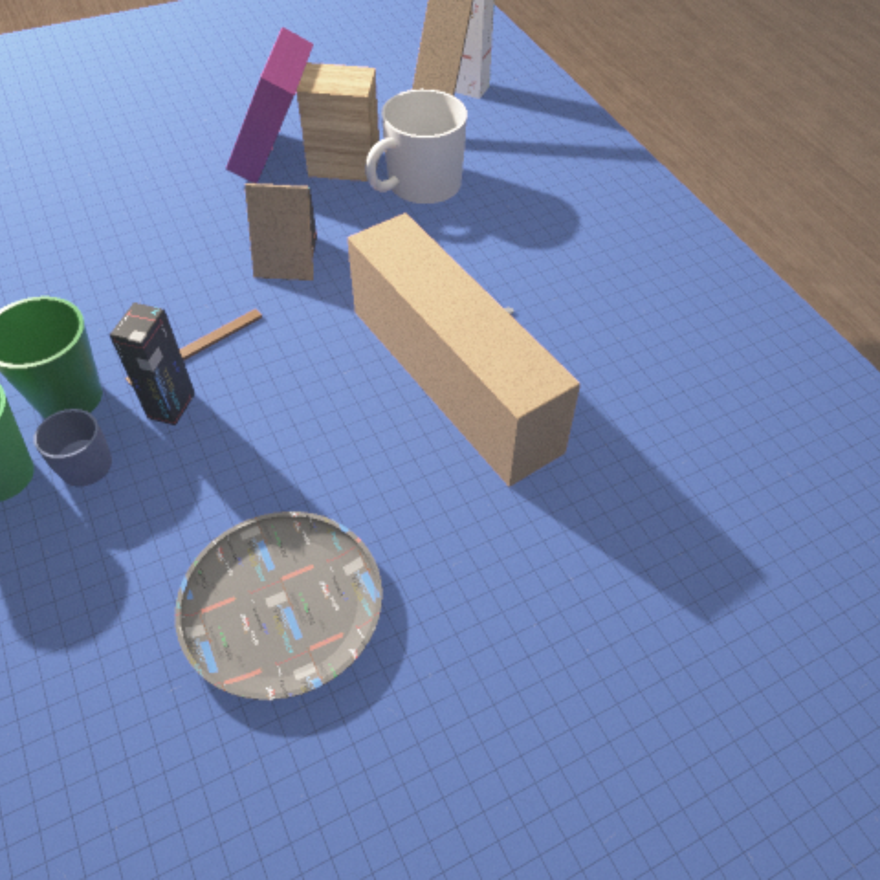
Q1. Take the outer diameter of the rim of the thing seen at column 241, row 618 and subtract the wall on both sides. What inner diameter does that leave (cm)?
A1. 13.0 cm

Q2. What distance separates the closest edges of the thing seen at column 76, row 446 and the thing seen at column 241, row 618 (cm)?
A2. 11.1 cm

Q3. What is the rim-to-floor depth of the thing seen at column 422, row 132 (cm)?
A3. 7.5 cm

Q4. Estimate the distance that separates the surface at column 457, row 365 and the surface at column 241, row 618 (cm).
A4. 23.3 cm

